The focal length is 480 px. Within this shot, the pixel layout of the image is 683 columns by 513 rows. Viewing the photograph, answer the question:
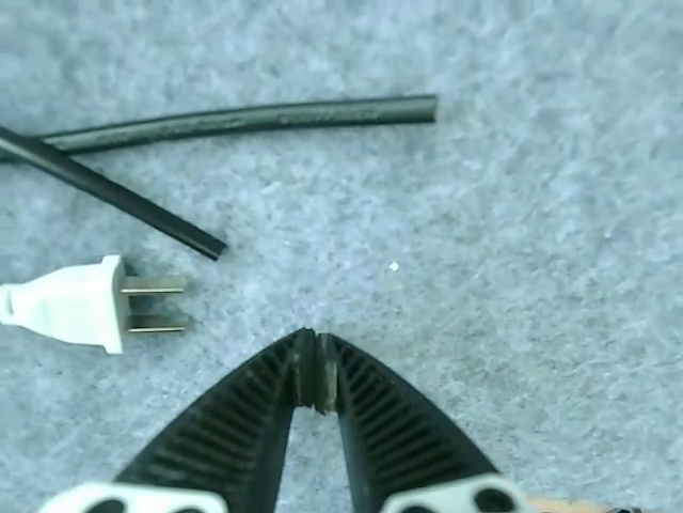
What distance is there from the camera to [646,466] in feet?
0.517

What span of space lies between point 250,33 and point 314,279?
0.189 feet

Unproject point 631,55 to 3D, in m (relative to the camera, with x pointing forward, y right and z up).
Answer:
(0.097, 0.056, 0.040)

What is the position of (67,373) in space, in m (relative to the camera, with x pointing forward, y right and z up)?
(0.139, -0.082, -0.034)

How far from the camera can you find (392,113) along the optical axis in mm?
94

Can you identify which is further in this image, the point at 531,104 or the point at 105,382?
the point at 105,382

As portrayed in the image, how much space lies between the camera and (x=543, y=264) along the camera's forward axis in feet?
0.399

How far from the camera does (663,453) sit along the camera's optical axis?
0.509ft

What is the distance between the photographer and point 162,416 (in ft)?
0.484

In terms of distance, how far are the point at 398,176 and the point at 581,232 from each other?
48 millimetres

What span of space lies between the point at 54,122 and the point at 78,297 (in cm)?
3.9

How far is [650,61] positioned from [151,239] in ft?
0.386

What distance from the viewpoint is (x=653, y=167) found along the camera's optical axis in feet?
0.360

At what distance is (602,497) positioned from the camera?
0.163m

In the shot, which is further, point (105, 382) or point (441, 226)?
point (105, 382)

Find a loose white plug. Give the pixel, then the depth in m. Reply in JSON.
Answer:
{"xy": [75, 305], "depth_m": 0.113}

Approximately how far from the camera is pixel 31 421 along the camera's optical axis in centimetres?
14.8

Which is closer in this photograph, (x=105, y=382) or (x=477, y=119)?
(x=477, y=119)
